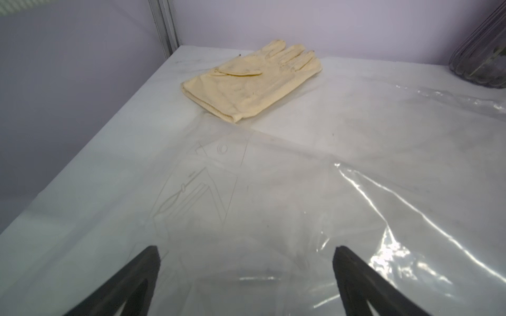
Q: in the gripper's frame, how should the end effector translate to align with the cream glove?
11 millimeters left and 53 millimeters up

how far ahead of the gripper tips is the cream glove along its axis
234 millimeters

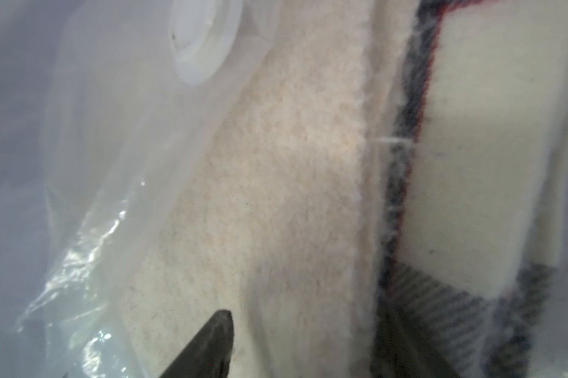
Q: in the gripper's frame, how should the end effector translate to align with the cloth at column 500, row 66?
54 millimeters right and 84 millimeters up

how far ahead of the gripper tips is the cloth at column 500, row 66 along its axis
14 millimeters

